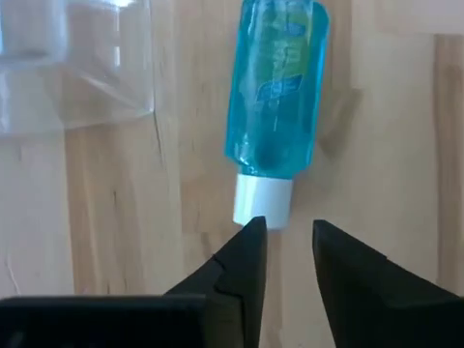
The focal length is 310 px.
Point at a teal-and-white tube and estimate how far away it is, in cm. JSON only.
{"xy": [274, 106], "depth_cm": 12.3}
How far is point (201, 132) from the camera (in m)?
0.135
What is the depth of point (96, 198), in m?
0.131
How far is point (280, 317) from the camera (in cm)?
14.5
